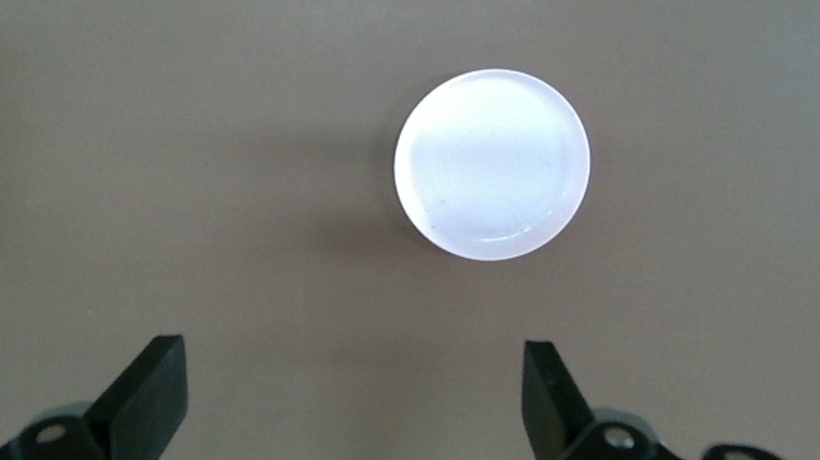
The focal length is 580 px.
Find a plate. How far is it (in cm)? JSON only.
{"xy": [490, 158], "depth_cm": 55.3}
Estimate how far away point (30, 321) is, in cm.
58.3
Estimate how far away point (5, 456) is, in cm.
10.3
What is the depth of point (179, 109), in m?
0.549
